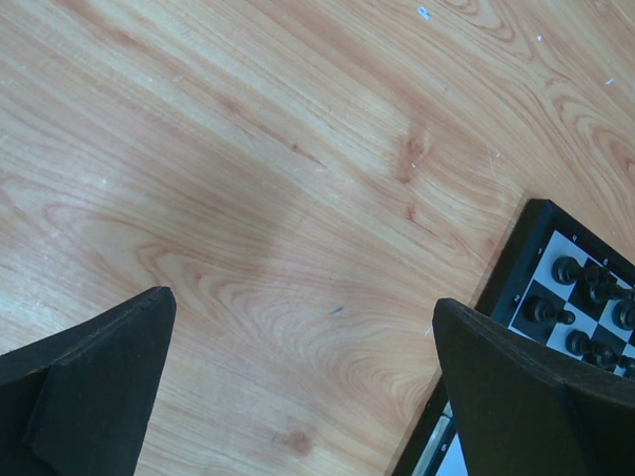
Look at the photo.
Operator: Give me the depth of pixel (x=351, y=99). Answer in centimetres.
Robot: 24.2 cm
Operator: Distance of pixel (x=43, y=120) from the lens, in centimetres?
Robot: 19.3 cm
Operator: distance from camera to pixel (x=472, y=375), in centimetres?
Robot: 11.4 cm
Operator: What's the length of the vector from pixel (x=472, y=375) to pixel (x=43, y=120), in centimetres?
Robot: 19.6 cm
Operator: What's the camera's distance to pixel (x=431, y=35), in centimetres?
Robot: 25.7 cm
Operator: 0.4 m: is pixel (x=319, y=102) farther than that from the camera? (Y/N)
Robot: N
